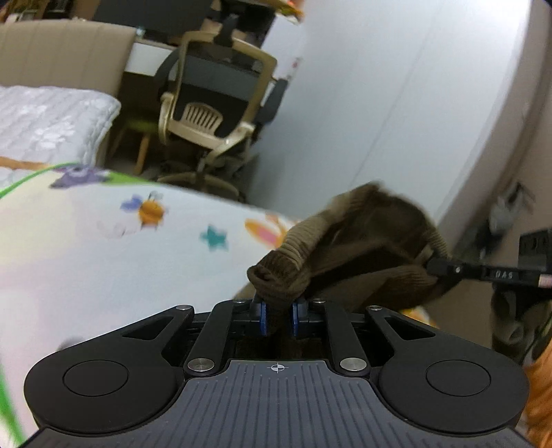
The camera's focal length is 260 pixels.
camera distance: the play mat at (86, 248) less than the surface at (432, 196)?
yes

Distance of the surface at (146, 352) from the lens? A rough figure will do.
roughly 62 mm

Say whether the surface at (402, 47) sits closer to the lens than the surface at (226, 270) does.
no

